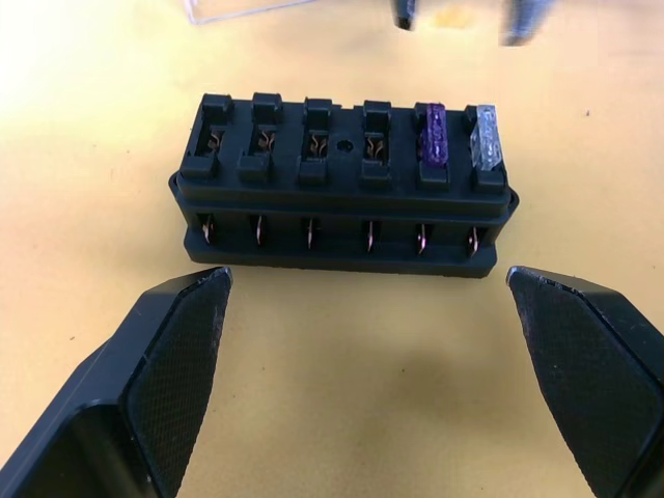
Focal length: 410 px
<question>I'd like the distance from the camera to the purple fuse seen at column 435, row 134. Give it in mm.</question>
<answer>approx. 108 millimeters</answer>
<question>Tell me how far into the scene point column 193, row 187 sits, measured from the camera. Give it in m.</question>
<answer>approx. 0.108 meters</answer>
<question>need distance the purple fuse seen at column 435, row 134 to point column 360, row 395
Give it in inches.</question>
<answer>approx. 2.8 inches</answer>
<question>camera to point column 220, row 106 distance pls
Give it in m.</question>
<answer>approx. 0.117 meters</answer>
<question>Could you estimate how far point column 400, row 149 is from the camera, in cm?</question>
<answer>approx. 11.2 centimeters</answer>
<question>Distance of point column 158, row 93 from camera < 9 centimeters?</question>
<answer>nope</answer>
